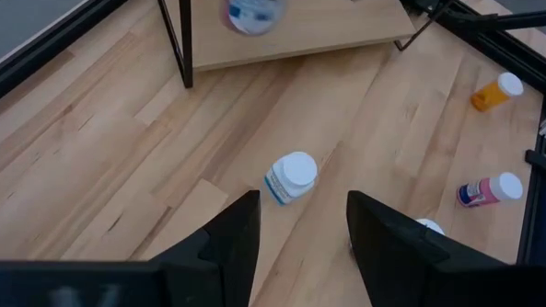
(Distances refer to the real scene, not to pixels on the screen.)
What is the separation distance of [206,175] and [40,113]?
0.21 meters

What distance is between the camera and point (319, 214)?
404 millimetres

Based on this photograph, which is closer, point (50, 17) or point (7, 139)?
point (7, 139)

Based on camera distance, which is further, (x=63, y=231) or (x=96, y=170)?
(x=96, y=170)

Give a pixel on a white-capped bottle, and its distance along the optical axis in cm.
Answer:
[291, 178], 32.5 cm

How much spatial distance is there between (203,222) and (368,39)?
37.7 cm

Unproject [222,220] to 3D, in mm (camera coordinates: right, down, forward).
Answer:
(-14, 18, 80)

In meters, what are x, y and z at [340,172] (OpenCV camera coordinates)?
(0.098, 0.027, 0.434)

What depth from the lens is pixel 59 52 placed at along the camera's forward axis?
39.4cm

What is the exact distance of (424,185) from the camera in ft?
1.51

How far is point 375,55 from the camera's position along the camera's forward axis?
0.53 m

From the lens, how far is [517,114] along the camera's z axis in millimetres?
567

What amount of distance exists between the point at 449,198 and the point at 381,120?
0.533 feet

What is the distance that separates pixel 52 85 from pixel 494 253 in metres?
0.67

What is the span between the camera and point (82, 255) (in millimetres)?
325

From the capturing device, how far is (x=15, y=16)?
383 mm

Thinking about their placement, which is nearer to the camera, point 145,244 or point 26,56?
point 145,244

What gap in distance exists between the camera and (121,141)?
0.38 m
